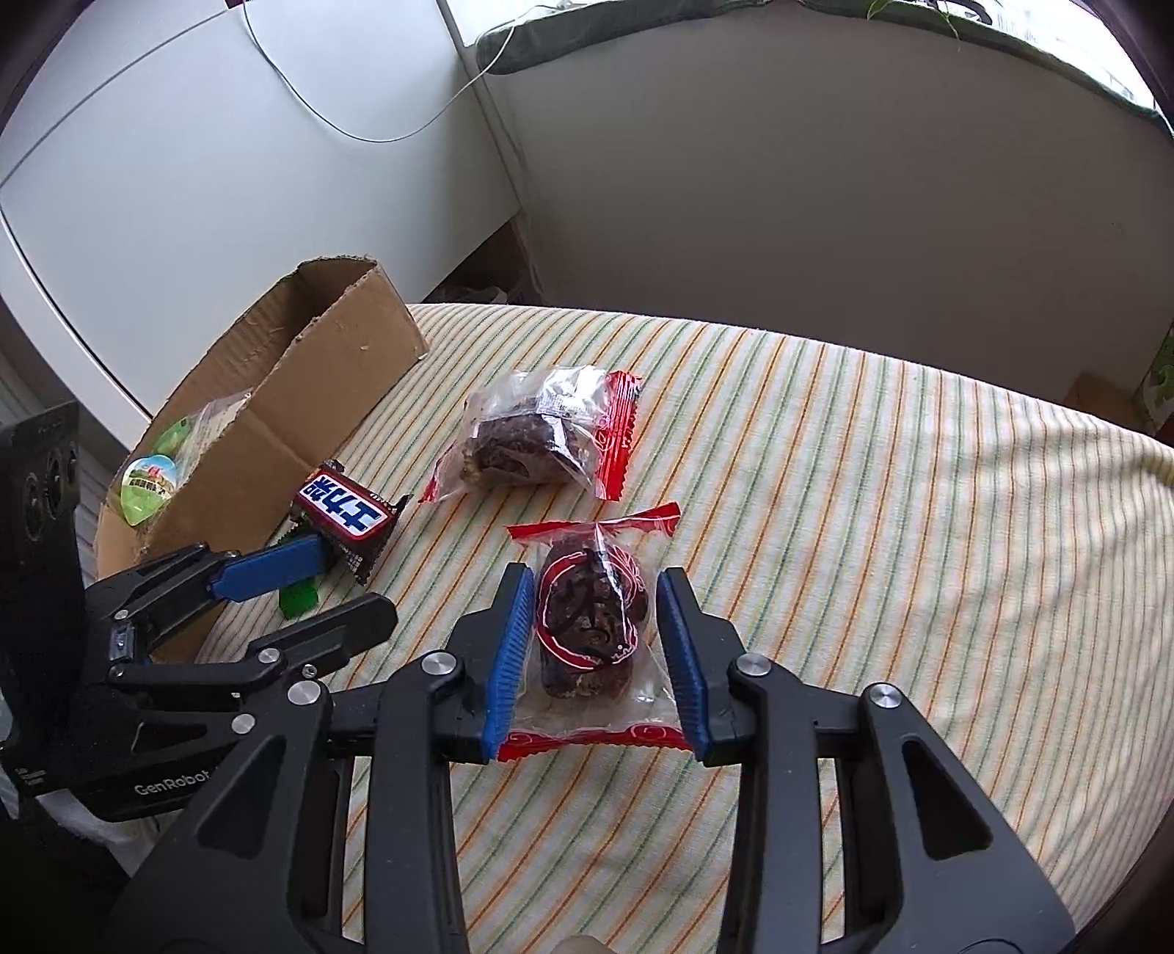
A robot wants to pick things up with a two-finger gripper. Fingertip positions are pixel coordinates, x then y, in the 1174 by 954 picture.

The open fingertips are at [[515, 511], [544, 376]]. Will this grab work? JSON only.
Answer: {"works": true}

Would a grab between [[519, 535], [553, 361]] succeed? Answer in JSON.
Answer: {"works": true}

